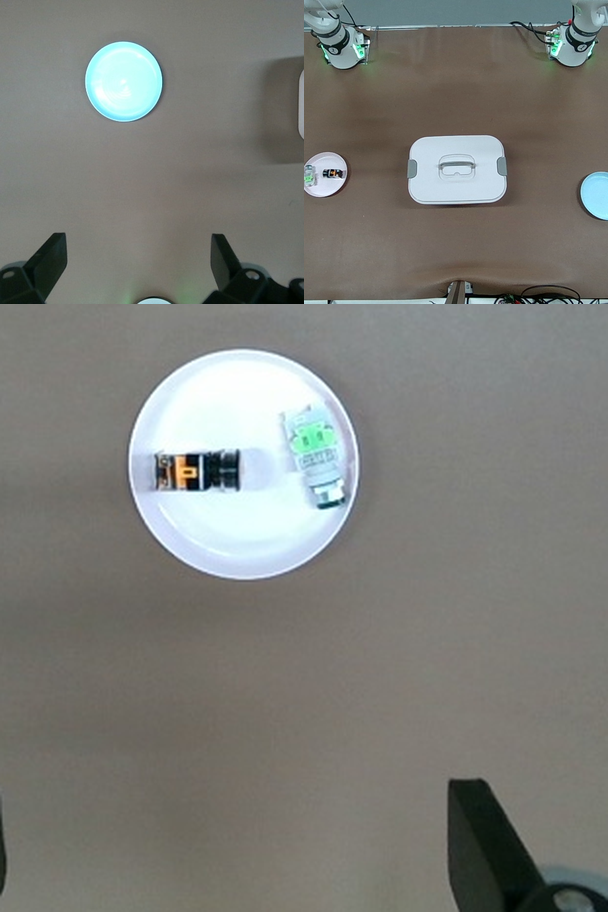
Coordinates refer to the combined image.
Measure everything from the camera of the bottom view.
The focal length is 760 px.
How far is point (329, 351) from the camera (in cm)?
60.4
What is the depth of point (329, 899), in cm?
69.6
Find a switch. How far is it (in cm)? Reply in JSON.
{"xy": [198, 473], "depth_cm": 59.2}
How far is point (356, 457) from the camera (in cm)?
61.0
